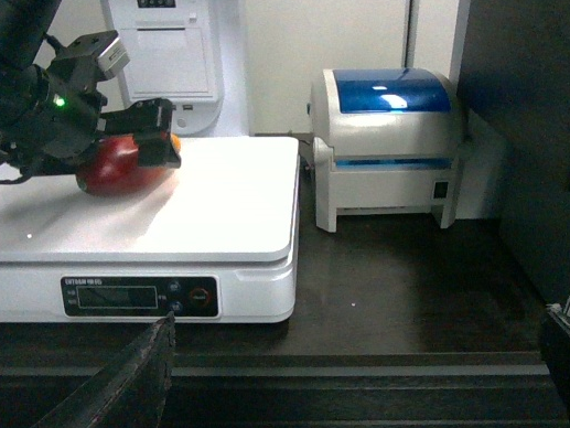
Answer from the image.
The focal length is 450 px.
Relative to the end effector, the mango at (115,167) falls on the left.
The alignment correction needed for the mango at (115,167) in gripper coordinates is 0.195 meters to the left and 0.086 meters down.
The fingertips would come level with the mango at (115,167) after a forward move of 0.302 meters.
